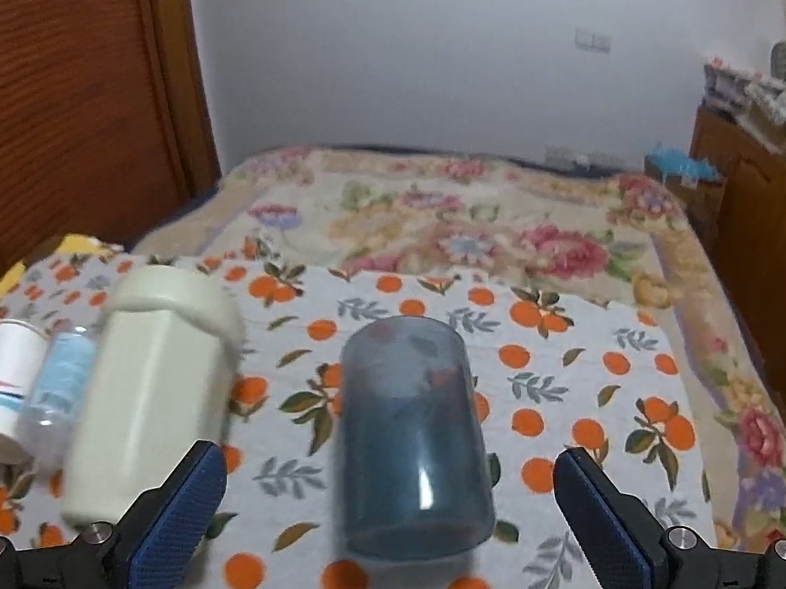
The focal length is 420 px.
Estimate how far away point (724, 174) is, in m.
1.28
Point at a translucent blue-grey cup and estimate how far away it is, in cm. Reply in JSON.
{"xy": [414, 465], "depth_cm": 14.9}
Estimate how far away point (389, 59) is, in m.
1.71
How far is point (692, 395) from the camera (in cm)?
54.8
